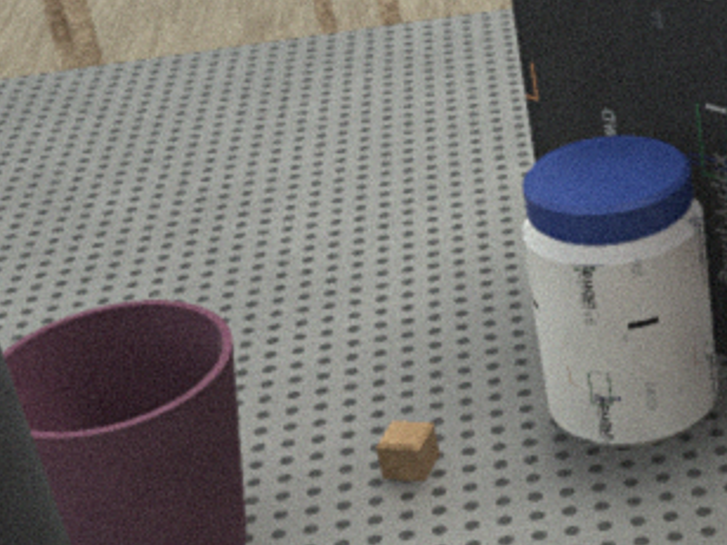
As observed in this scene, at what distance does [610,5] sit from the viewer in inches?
24.41

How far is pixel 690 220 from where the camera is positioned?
0.585 m

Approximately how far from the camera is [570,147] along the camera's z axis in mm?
612

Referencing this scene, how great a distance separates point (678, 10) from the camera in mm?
596

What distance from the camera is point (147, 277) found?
0.803 m

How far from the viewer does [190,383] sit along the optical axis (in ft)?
2.019
